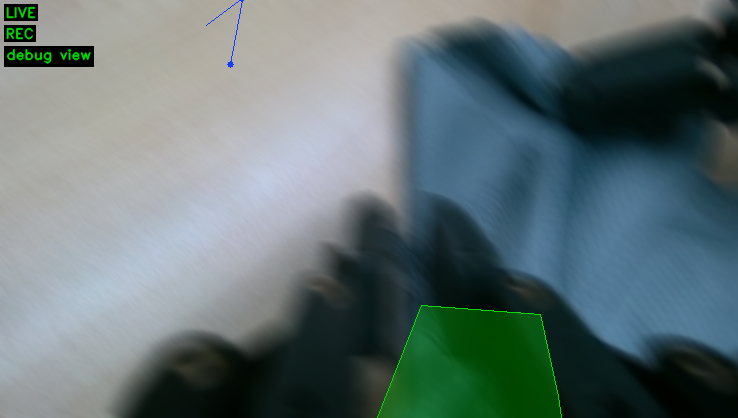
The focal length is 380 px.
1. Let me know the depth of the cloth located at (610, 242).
0.103 m.
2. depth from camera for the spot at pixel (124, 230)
0.104 m.
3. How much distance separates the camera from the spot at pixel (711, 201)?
0.133 m.
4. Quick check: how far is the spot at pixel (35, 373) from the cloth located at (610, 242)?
0.150 m.
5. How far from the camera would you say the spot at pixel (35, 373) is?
0.090 m.
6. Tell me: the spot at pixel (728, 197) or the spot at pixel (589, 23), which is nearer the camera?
The spot at pixel (728, 197).
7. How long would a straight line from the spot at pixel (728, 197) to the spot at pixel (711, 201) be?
0.009 m.
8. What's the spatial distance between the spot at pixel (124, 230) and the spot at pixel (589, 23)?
0.198 m.
